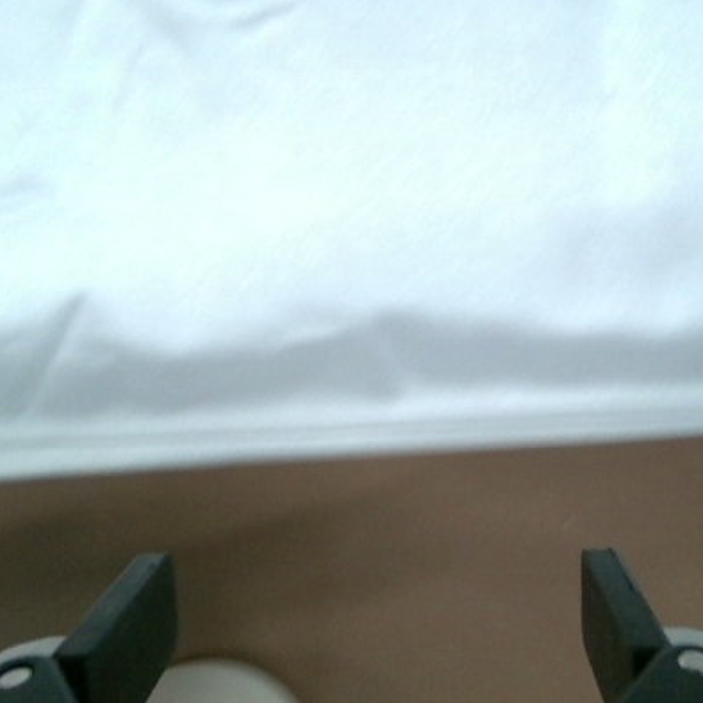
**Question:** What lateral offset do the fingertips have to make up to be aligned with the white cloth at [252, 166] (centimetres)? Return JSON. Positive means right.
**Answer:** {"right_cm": -5.6}

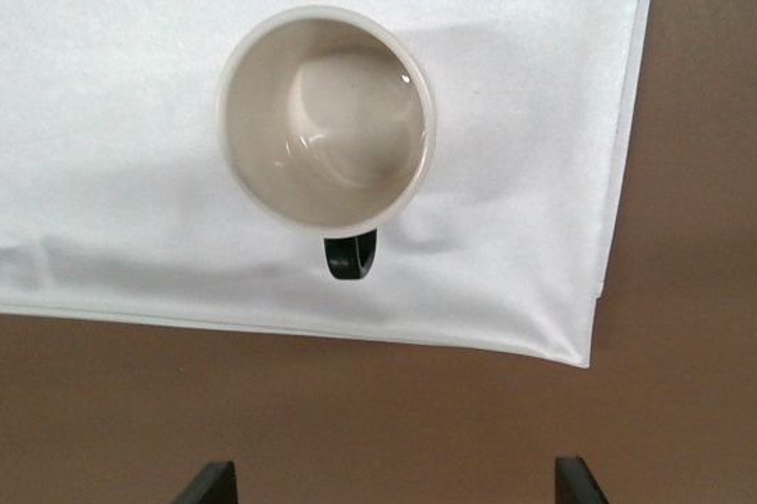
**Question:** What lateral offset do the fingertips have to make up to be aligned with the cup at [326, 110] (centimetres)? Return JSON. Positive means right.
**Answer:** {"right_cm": -4.9}

